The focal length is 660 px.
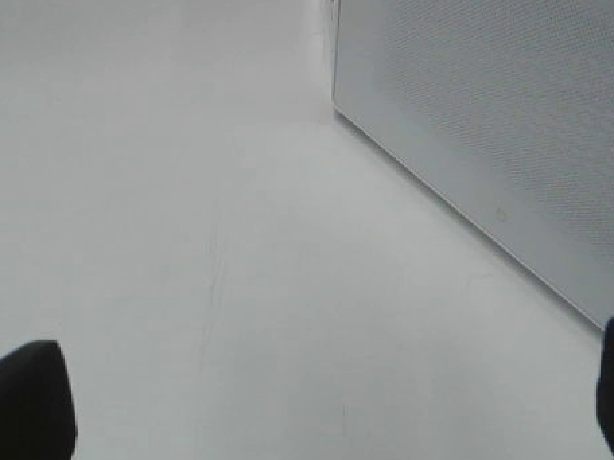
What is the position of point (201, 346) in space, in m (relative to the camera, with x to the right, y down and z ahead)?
(-0.064, 0.070, 0.408)

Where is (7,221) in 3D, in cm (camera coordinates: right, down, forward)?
(-20.5, -0.6, 47.1)

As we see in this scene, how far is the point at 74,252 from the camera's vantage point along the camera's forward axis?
0.454 meters

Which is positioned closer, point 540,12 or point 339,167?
point 540,12

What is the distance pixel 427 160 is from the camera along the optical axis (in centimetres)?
47.1

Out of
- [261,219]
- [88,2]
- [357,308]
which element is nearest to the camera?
[357,308]

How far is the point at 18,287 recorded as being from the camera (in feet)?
1.430

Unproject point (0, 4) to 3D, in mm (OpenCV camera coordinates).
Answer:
(-287, -213, 641)

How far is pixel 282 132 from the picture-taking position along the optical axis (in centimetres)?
53.2

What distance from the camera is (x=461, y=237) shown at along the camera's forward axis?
1.521ft

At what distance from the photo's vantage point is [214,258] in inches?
17.74

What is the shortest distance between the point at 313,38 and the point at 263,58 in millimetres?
55

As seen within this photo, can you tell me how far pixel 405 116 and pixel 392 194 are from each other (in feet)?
0.194

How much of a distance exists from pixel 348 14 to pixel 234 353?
24.6 cm

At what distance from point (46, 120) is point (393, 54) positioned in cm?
28.2

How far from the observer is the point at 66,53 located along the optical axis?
59.5cm

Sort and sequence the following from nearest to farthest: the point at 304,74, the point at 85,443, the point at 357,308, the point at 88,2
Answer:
the point at 85,443 < the point at 357,308 < the point at 304,74 < the point at 88,2

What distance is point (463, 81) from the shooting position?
403 millimetres

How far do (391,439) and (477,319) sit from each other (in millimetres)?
99

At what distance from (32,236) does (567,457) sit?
363 mm

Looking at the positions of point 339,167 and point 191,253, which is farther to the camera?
point 339,167

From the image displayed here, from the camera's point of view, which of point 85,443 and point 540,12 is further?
point 85,443

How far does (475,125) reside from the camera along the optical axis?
413 millimetres
